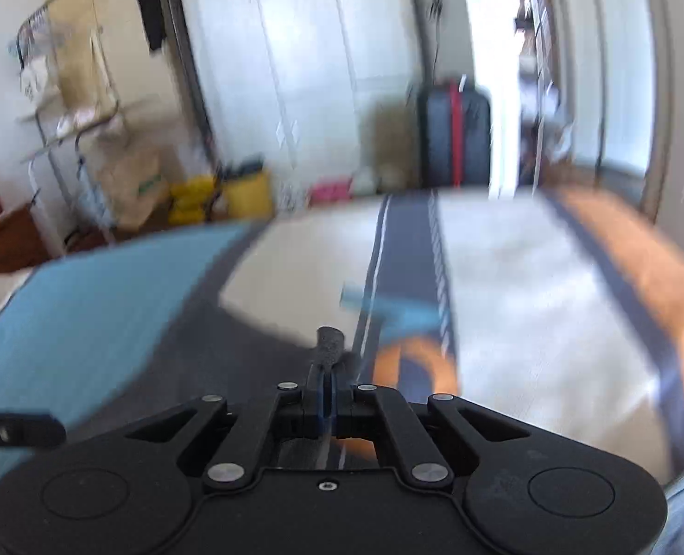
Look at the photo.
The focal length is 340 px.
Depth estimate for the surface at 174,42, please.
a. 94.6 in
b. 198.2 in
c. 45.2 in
c. 45.2 in
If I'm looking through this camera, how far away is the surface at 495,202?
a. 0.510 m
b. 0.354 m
b. 0.354 m
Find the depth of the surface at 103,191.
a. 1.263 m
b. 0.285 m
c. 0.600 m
a. 1.263 m
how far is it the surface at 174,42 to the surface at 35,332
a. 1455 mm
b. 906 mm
a. 1455 mm
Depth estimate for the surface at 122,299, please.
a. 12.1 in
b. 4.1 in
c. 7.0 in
a. 12.1 in
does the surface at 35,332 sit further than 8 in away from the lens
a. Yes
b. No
a. Yes
